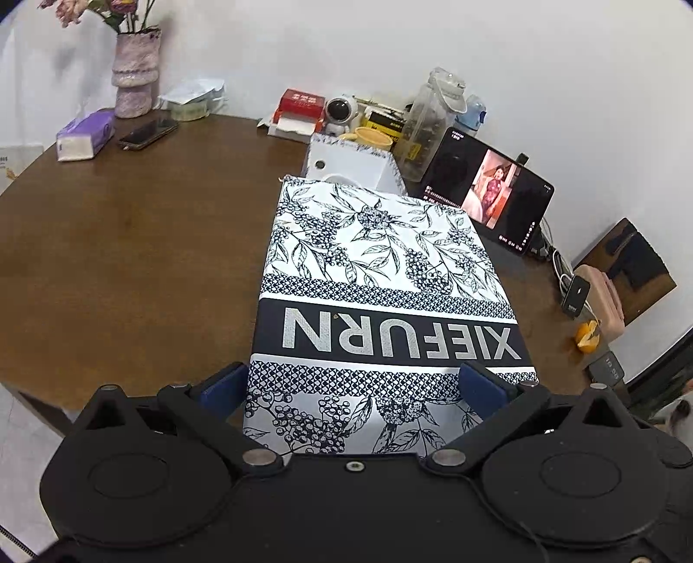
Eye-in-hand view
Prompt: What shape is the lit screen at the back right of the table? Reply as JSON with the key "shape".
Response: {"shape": "rectangular"}

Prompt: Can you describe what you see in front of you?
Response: I see a table against a wall, with a large item printed with leaves, berries and the word XIEFURN in front of my gripper. Along the back are a vase of flowers, a tissue pack, a phone, a clear jar, a lit screen and other small items. My gripper's two fingers are at the bottom of the view.

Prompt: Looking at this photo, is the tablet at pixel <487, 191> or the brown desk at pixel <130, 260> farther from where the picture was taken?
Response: the tablet

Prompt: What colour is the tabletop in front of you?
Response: The tabletop is brown.

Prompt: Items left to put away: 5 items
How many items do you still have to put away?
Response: 5 items

